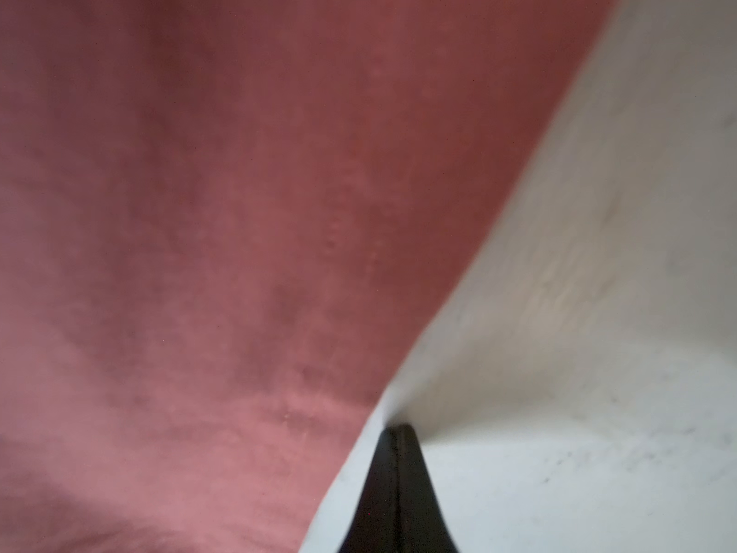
Which is the closer of the two, the spot at (470, 475) or the spot at (480, 361)?
=> spot at (480, 361)
Which is the closer of the two, the spot at (154, 397) or the spot at (343, 500)?
=> spot at (343, 500)
Let me know the depth of the spot at (411, 251). Answer in centimetres. Roughly is fine. Just the number.
=> 6
What's the z-distance of the spot at (345, 325) from the camera, in centimetres? Roughly is fine. Just the number.
=> 7
Estimate the camera's range to the spot at (517, 325). Answer in centimetres. Roughly is fine. Just the number.
=> 7
